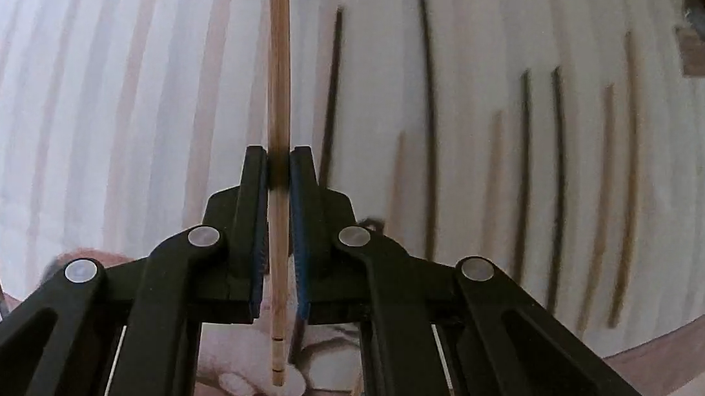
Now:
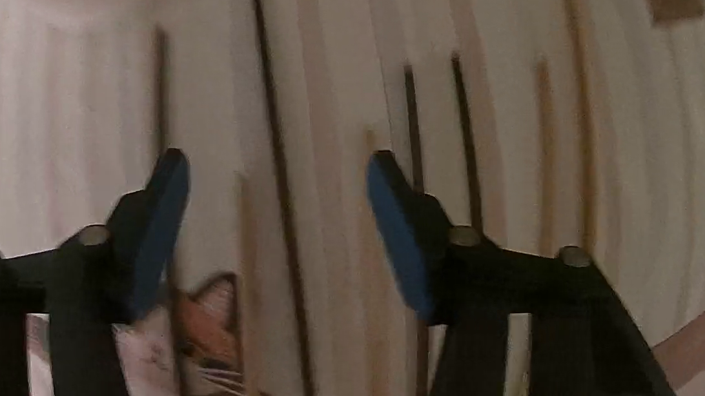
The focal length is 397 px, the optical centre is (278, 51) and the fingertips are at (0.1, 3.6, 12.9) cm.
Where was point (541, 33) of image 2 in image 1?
[610, 67]
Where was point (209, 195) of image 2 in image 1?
[370, 152]
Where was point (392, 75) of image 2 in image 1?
[515, 77]
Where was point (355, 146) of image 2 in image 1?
[486, 125]
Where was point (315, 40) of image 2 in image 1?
[464, 40]
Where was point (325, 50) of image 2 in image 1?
[471, 50]
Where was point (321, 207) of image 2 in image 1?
[458, 170]
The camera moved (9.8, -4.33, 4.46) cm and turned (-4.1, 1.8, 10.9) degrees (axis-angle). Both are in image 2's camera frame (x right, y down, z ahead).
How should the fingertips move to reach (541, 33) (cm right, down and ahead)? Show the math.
Same point in image 1: (610, 67)
Lens distortion: too large to triangulate
Depth by eye ≈ 19.0 cm
Right of the camera ≈ 15.0 cm
Down from the camera ≈ -1.0 cm
Offset = (right, down, depth) − fingertips = (15.0, -1.0, 19.0) − (0.1, 3.6, 12.9) = (14.9, -4.6, 6.1) cm
Between the fingers? no
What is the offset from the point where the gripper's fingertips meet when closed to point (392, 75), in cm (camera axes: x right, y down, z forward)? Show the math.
Same point in image 1: (515, 77)
Lens distortion: too large to triangulate
Depth by eye ≈ 20.2 cm
Right of the camera ≈ 6.0 cm
Down from the camera ≈ 1.3 cm
Offset = (right, down, depth) − fingertips = (6.0, 1.3, 20.2) − (0.1, 3.6, 12.9) = (5.9, -2.3, 7.3) cm
Between the fingers? no
